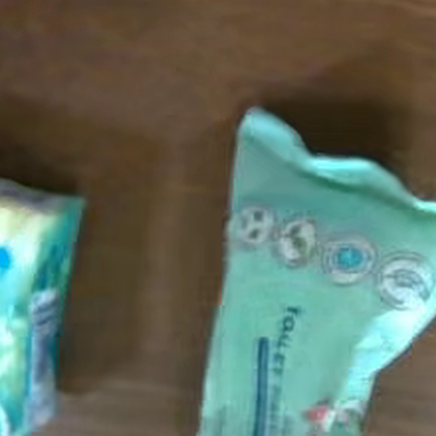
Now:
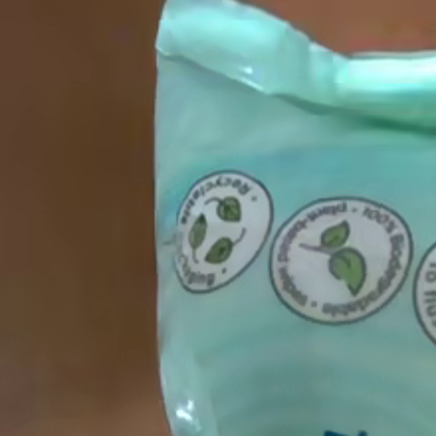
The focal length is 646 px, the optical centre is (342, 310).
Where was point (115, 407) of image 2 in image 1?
hidden
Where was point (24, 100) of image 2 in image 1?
[279, 3]
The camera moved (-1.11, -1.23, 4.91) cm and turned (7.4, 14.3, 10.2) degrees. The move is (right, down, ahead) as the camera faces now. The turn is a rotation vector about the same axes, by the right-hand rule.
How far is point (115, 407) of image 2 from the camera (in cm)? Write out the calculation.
Match in image 1: hidden, so can't triangulate
Depth ≈ 14.8 cm
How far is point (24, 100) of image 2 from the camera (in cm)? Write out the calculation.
Match in image 1: (279, 3)
Lens distortion: small
With the camera's turn undone = (279, 3) rotated by (-7.4, -14.3, -10.2) degrees = (69, 114)
Disparity in x = 69 - 24 = 45 px
Pixels from centre = 69 - 342 = -273 px
Depth = (focal length · move right - pixels from centre · move ahead) / disparity = (646 · (-1.11) - (-273) · 4.91) / 45 = (-717.06 - (-1340.43)) / 45 = 623.37 / 45 = 13.9 cm
